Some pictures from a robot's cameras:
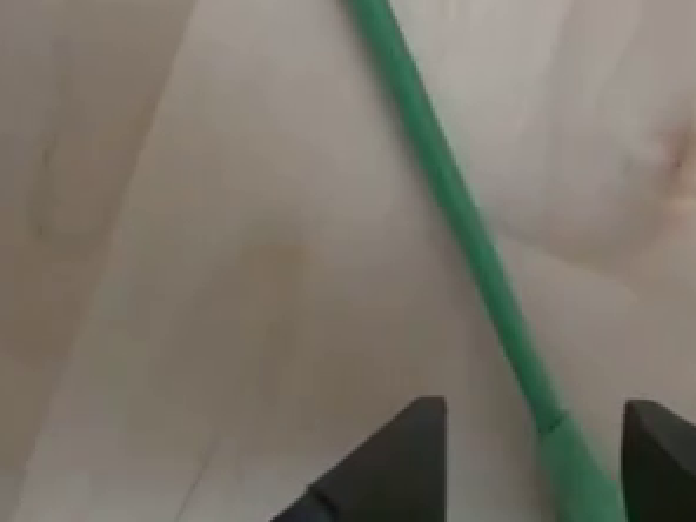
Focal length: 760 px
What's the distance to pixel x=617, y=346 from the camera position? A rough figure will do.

120 millimetres

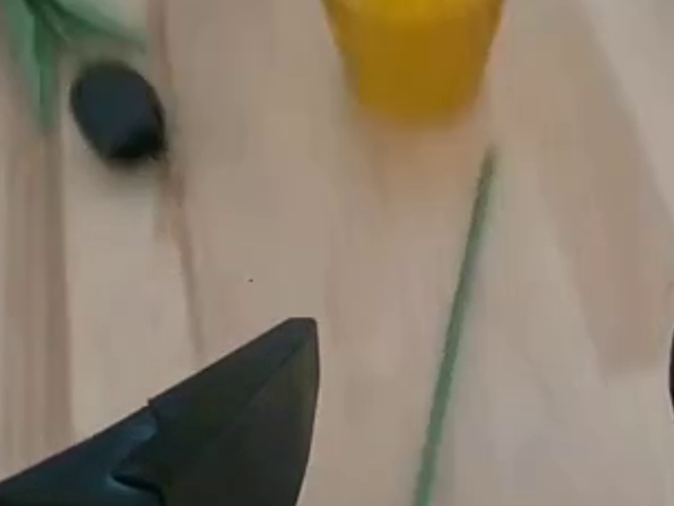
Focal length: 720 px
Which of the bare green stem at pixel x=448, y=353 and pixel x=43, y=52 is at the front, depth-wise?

the bare green stem at pixel x=448, y=353

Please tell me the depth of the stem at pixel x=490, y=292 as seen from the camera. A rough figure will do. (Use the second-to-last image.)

115 millimetres

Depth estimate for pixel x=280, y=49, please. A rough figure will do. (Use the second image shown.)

320 millimetres

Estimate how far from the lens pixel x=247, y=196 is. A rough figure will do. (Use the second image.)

294 millimetres

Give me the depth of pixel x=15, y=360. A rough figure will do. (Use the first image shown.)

109 millimetres

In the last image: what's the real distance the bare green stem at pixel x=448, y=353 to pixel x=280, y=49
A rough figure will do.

154 millimetres

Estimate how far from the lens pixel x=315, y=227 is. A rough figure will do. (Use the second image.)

286 millimetres

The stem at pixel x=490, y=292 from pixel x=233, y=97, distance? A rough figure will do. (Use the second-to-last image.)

46 millimetres

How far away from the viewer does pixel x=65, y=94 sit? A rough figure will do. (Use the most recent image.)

322 millimetres

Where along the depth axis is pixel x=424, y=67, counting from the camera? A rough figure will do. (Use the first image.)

109 millimetres

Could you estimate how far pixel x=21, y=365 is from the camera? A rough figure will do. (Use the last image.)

278 millimetres

